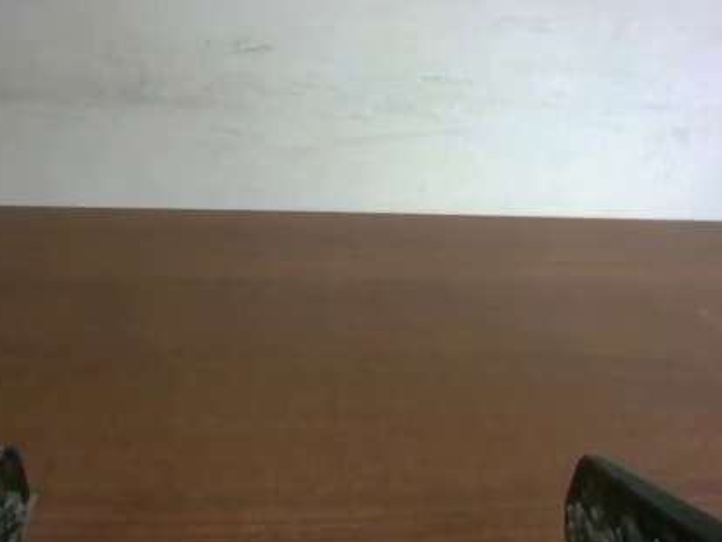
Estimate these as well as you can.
I want to know how far the point at (679, 395) is from the point at (676, 174). Use centimetres. Reply in plain English.
roughly 33.8 centimeters

I want to know how far the point at (473, 454) is from the point at (475, 477). Use centimetres. Reply in plain English.
roughly 1.7 centimeters

I want to know how far the point at (109, 61) is from the point at (174, 529). Use centimetres. Reply in plain English.
roughly 45.7 centimeters

Please tell me the depth of the point at (451, 362) as seen from the camera. Use centimetres. Reply in plain English.
I'd estimate 40.9 centimeters.

How far off is the point at (475, 477) from whoever took this picture, in centimetres? Reply in plain English.
Approximately 31.9 centimeters.

Work out whether the point at (473, 454) or the point at (679, 395) is the more distant one. Reply in plain English.
The point at (679, 395), by depth.

